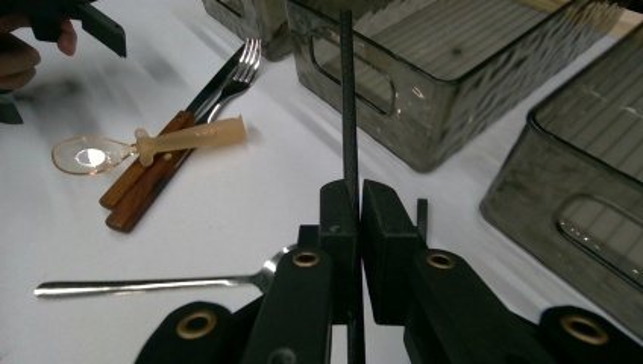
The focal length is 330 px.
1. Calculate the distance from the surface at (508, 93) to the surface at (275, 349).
About 9.3 inches
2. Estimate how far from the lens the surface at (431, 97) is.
About 6.9 inches
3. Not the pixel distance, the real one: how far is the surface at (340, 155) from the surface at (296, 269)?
About 7.0 inches
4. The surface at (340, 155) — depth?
About 9.4 inches
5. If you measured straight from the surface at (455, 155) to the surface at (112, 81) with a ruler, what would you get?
About 13.0 inches
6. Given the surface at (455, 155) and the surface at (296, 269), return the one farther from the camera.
The surface at (455, 155)
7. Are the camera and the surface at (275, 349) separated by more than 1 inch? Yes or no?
Yes
